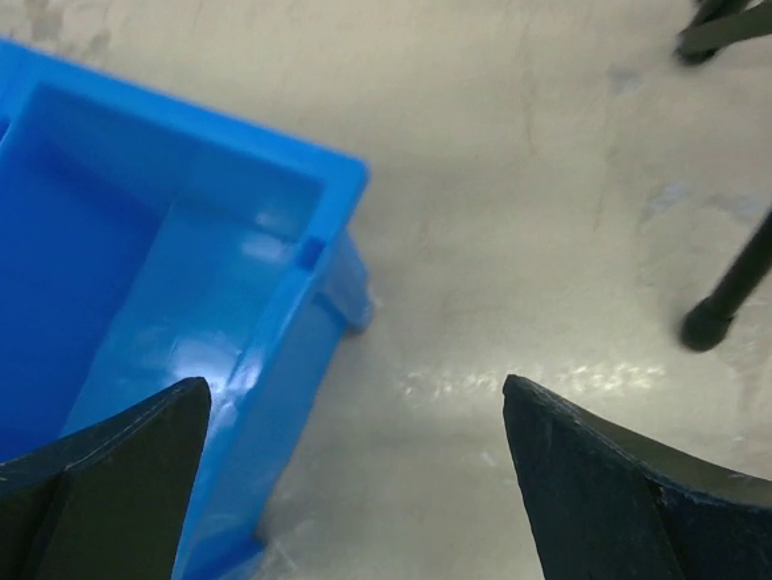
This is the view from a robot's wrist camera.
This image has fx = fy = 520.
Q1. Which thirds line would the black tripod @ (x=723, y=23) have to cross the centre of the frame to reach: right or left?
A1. left

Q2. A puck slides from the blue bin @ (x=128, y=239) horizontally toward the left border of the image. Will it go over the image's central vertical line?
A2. no

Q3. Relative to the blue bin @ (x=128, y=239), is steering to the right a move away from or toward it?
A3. away from

